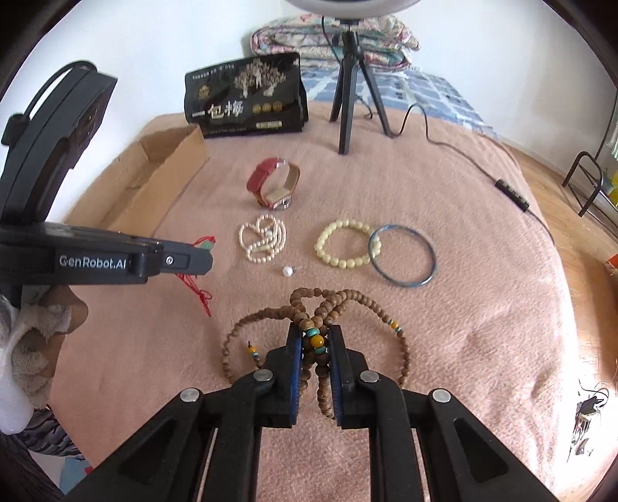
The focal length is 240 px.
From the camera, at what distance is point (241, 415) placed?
5.7 cm

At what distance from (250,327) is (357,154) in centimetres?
28.6

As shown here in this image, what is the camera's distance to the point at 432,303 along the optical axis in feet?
0.625

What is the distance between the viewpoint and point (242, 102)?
1.112ft

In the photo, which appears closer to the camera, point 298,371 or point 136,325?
point 298,371

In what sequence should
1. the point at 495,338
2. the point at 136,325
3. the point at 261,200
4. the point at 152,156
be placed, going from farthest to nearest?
the point at 152,156
the point at 261,200
the point at 136,325
the point at 495,338

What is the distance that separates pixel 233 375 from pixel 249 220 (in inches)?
6.45

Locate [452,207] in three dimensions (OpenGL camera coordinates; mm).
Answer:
(179, 76, -254)

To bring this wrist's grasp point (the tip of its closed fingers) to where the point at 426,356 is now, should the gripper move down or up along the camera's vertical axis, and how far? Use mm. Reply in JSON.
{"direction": "down", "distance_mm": 35}

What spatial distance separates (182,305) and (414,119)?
541 millimetres

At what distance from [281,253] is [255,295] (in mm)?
50

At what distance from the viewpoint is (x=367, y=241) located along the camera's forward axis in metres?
0.230

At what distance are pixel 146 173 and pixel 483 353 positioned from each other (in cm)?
55.0

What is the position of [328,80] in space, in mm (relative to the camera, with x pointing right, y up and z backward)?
(61, 667, -651)

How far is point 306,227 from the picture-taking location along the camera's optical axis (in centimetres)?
24.3

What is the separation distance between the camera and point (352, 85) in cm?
27.0

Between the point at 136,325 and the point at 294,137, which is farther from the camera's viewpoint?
the point at 294,137

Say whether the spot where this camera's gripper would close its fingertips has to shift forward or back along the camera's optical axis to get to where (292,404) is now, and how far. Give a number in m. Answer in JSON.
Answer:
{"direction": "back", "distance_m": 0.062}

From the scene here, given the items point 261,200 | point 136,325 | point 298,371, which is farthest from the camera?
point 261,200

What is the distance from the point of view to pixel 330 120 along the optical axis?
1.317 ft

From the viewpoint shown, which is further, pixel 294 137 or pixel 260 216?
pixel 294 137

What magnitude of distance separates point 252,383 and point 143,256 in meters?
0.066

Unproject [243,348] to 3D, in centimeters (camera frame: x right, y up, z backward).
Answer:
(-5.5, -6.5, -17.9)

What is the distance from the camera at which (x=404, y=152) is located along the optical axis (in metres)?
0.328

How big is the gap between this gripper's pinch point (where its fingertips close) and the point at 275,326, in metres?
0.067

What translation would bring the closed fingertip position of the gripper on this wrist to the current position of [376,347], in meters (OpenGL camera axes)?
(0.050, -0.026, -0.046)

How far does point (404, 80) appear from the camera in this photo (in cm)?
71.7
